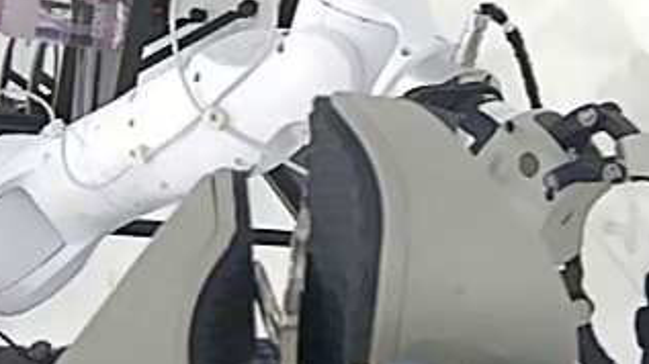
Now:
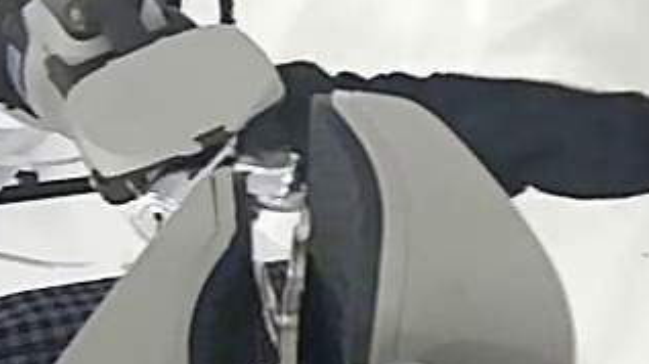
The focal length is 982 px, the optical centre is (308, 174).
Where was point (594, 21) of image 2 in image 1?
out of view
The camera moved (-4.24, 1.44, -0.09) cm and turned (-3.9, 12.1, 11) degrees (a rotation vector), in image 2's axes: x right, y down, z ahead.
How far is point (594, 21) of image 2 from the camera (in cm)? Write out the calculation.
Same point in image 1: out of view, so can't triangulate
Estimated depth ≈ 56.4 cm
